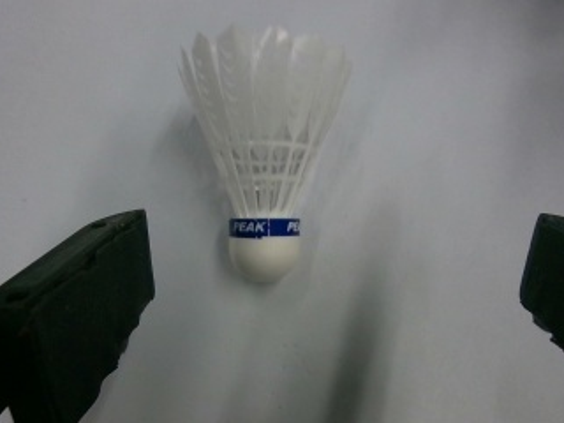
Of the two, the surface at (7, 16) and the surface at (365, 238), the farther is the surface at (7, 16).
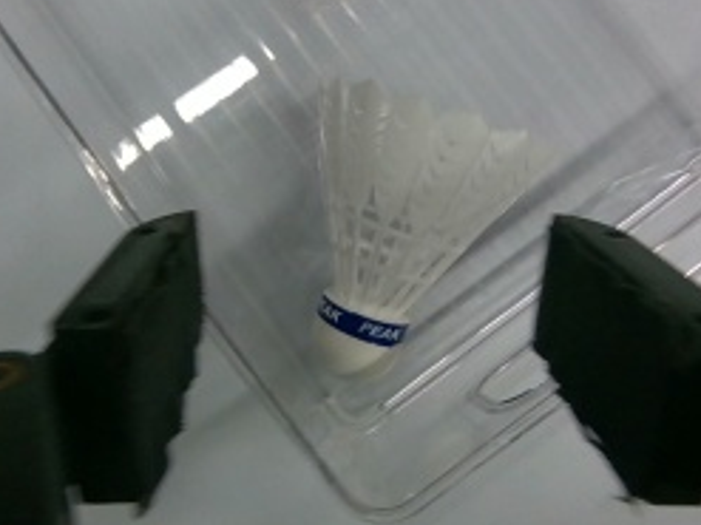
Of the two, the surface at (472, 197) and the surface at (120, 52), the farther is the surface at (120, 52).
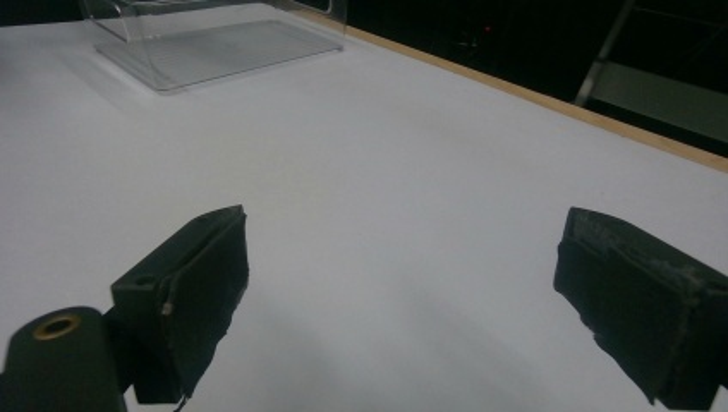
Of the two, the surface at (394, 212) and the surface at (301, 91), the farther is the surface at (301, 91).
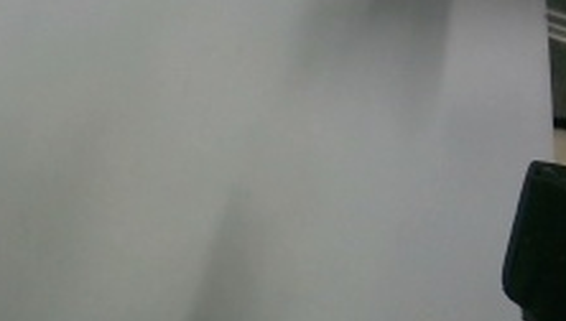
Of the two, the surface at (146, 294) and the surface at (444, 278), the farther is the surface at (444, 278).
